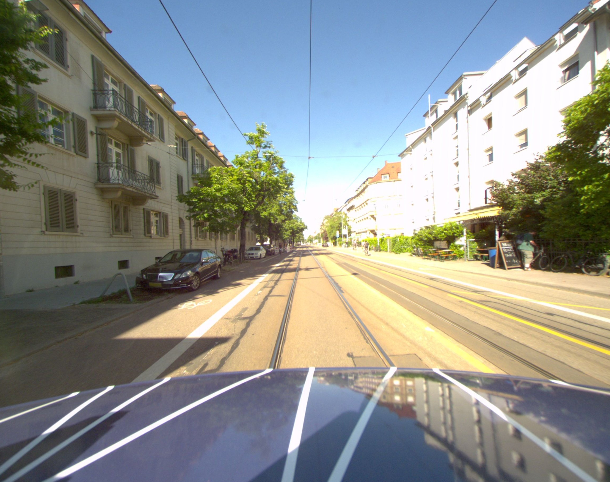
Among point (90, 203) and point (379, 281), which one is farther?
point (90, 203)

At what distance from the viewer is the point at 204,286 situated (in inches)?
416

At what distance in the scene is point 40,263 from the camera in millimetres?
8877

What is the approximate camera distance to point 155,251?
15475mm

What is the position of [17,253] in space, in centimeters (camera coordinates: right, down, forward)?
(-942, 41, 823)

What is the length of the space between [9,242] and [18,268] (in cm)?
87

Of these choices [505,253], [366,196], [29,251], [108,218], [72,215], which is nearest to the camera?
[29,251]

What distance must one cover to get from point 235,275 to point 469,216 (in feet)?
63.0

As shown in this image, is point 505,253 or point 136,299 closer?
point 136,299

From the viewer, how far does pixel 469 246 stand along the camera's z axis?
15256 mm

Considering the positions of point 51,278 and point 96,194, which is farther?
point 96,194

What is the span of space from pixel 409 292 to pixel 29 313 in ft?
34.1

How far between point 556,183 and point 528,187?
1.08 meters

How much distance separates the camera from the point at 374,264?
16.4m

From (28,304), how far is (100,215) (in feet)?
17.7

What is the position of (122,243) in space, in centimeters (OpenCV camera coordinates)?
(-942, 15, 1284)

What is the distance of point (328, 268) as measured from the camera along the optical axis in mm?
14736

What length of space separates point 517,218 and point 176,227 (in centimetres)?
2090

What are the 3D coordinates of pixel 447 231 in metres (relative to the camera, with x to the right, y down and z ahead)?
(10.06, -0.69, 16.67)

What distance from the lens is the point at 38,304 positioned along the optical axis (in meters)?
7.30

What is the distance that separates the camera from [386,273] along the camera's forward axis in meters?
11.9

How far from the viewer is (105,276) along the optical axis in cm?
1157

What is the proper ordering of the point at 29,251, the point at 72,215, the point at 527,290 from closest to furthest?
the point at 527,290 < the point at 29,251 < the point at 72,215
